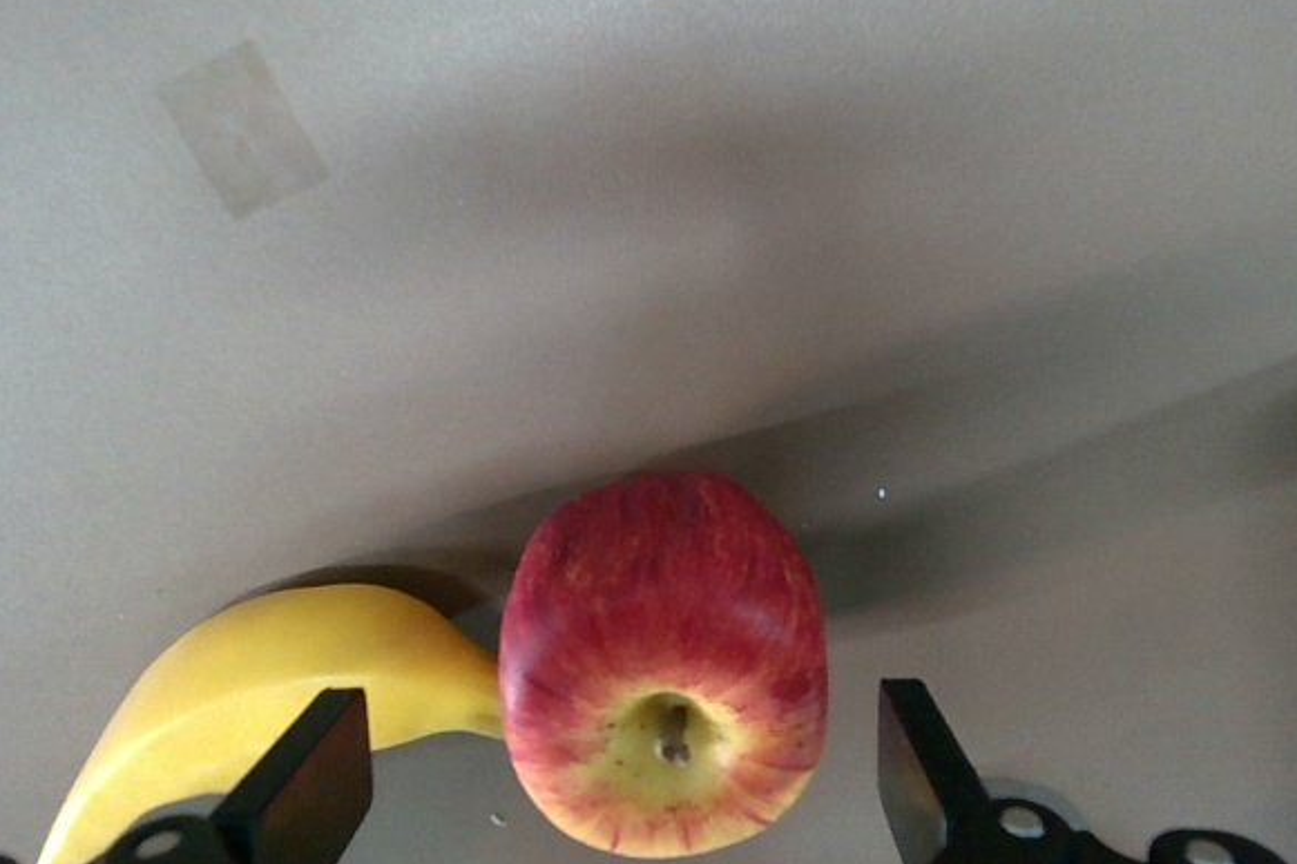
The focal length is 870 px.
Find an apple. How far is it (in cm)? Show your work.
Position in the image: (664, 688)
Edges: (646, 474), (678, 857)
Span in the image = sqrt((678 - 646)^2 + (857 - 474)^2) = 384 px
True span ≈ 7.1 cm
Distance = focal length * true span / span in the image = 870 * 7.1 / 384 = 16.1 cm
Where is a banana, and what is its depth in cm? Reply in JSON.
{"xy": [233, 684], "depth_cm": 18.6}
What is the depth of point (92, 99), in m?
0.172
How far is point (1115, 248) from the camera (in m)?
0.186
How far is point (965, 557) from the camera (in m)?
0.213
